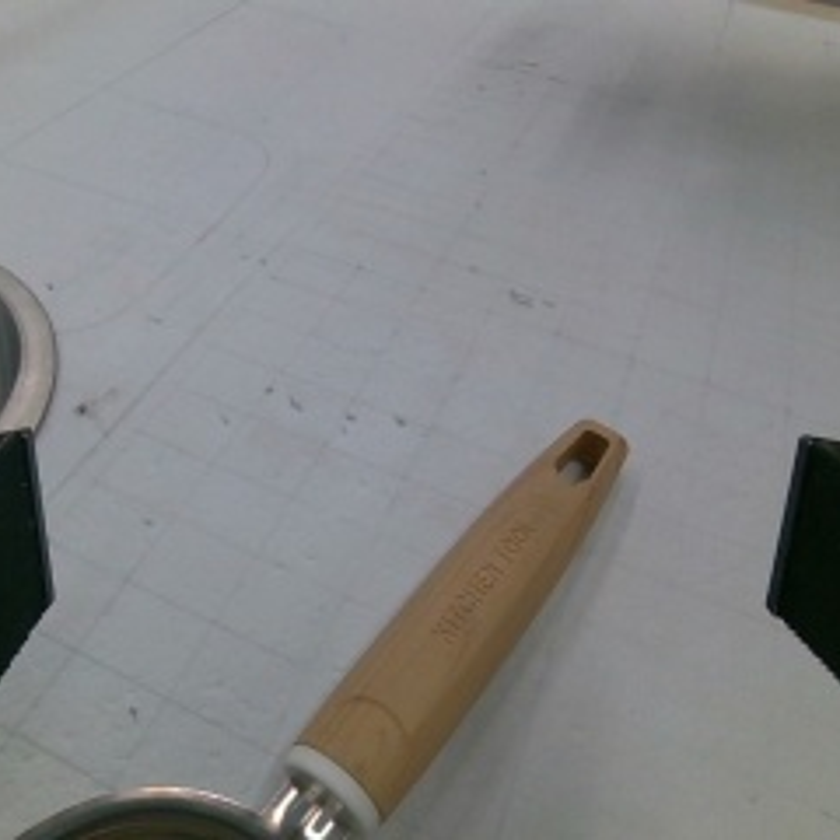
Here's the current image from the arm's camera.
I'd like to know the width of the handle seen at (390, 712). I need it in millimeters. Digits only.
22
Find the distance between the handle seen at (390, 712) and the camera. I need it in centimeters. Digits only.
14.1
